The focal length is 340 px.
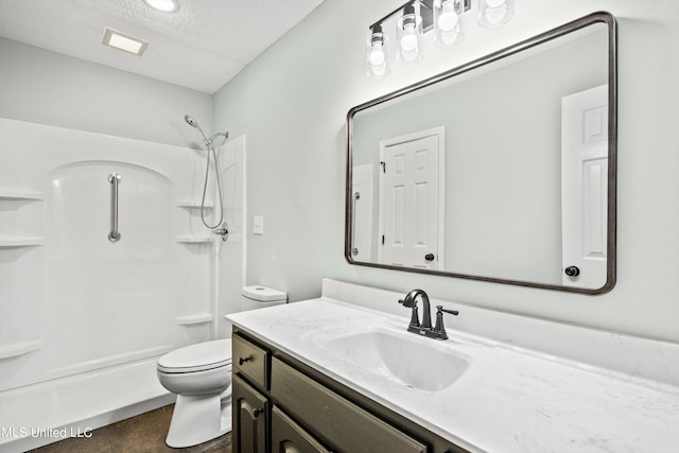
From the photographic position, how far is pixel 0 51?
2.14 meters

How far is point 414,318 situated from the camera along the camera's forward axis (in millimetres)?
1188

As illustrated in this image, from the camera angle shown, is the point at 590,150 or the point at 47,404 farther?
the point at 47,404

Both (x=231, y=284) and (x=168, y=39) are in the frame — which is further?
(x=231, y=284)

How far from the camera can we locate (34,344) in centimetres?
221

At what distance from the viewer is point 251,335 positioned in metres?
1.25

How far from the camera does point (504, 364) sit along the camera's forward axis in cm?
90

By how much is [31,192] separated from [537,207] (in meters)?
2.85

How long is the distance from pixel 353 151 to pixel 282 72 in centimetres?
91

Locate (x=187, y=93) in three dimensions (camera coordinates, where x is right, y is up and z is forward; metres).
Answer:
(-1.30, 1.13, 2.90)

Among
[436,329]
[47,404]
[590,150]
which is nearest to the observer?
[590,150]

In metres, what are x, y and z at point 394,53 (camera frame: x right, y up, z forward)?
(0.23, 0.74, 1.45)

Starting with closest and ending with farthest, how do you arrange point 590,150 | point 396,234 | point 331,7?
point 590,150
point 396,234
point 331,7

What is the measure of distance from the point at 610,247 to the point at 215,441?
2100 mm

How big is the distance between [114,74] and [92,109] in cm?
32

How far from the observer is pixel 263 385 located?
1.17 m

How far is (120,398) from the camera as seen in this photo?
7.31 ft

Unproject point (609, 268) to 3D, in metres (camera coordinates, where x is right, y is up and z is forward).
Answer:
(0.70, -0.11, 0.88)

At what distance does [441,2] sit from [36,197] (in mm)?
2616

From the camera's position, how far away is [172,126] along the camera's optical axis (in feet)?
9.27

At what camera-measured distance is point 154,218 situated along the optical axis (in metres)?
2.71

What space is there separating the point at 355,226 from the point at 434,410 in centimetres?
101

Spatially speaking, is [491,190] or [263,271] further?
[263,271]
